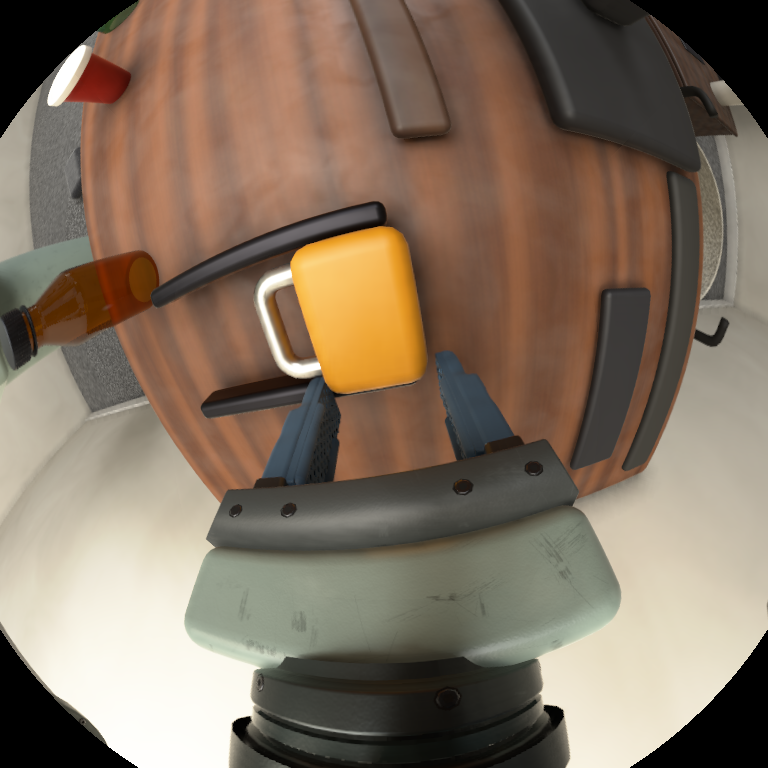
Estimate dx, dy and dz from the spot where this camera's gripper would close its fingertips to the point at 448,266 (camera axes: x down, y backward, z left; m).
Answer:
(-0.073, -0.002, -0.039)

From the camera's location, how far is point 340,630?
0.111ft

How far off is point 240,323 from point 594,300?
0.263 meters

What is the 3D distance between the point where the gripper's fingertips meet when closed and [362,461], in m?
0.109

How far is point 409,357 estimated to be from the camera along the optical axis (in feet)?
0.393

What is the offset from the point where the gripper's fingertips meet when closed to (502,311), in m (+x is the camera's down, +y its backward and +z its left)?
(-0.050, -0.015, -0.079)

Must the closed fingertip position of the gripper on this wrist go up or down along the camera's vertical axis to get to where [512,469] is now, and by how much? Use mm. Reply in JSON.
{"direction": "down", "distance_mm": 19}

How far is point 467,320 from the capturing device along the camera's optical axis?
0.566 ft

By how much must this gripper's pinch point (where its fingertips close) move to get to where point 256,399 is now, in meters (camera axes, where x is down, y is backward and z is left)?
(0.009, -0.011, 0.083)

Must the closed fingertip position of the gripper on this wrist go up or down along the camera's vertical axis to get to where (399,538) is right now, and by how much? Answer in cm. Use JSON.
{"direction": "down", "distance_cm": 3.1}

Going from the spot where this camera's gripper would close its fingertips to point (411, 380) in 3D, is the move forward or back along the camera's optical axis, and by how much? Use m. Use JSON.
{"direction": "back", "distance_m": 0.026}

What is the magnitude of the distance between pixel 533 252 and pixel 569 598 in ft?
0.599

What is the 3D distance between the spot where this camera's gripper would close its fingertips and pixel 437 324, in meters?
0.057

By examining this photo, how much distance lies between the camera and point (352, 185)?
0.131 meters

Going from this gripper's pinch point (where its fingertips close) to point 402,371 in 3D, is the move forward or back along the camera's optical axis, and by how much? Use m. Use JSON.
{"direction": "back", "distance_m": 0.031}

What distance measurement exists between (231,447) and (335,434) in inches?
6.27

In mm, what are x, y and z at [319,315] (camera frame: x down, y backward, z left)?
(-29, -110, 27)

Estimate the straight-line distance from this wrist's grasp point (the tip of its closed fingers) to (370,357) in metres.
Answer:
0.037

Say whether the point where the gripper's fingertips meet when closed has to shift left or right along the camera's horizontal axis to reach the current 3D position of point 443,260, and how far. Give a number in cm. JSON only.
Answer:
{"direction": "right", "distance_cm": 3.6}

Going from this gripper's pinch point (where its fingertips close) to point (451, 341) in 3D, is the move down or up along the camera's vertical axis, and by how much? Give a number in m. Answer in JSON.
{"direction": "up", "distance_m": 0.030}
